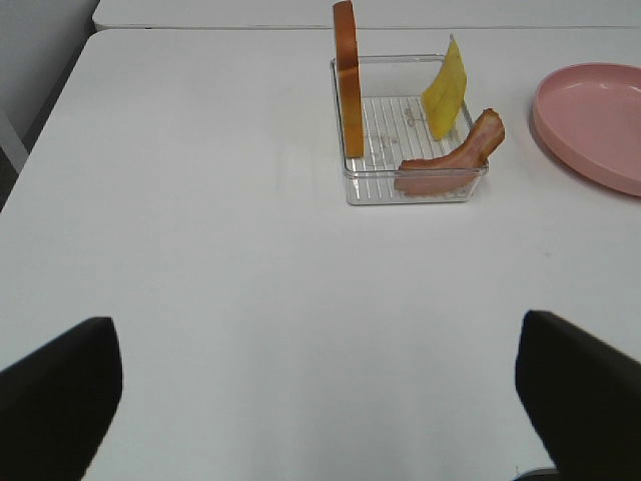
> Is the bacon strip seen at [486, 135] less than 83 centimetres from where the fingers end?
Yep
